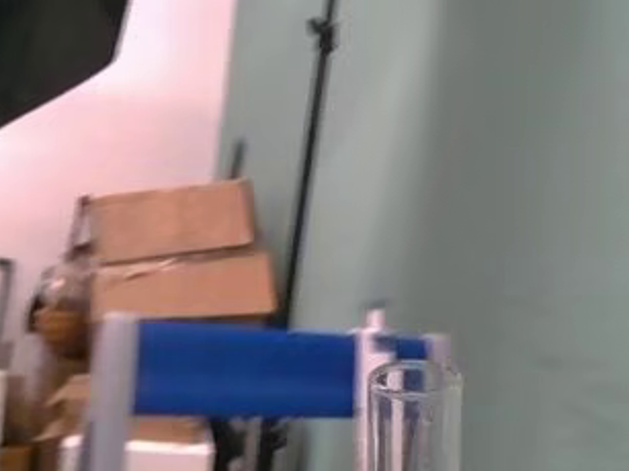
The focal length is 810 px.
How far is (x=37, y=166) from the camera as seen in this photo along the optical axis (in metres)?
2.66

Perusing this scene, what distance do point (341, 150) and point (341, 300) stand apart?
1.085 feet

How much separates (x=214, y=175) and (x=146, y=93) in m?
0.35

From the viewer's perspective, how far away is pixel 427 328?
1354mm

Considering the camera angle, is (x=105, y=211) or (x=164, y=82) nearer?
(x=105, y=211)

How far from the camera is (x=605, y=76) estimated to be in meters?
1.00

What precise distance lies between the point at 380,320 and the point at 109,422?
22.9cm

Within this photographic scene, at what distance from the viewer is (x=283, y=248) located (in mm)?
2079

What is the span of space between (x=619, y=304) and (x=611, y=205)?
12.1 centimetres

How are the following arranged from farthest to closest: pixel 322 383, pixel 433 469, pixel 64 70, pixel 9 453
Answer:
pixel 9 453 → pixel 64 70 → pixel 322 383 → pixel 433 469

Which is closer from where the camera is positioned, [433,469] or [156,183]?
[433,469]

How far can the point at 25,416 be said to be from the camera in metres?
2.38

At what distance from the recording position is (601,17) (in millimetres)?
1018

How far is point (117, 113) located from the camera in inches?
106.88

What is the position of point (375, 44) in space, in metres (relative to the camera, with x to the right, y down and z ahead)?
(0.127, -0.393, 1.653)

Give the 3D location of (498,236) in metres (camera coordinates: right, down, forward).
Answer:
(0.274, 0.002, 1.186)

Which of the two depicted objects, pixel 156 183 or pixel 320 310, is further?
pixel 156 183

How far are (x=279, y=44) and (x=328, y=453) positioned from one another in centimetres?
117.5

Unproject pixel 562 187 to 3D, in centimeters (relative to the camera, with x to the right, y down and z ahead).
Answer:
(33.1, -6.4, 106.0)

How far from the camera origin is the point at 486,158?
48.69 inches

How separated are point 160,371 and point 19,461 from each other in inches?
67.40

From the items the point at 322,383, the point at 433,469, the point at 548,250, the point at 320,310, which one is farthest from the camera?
the point at 320,310

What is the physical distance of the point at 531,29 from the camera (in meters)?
1.16
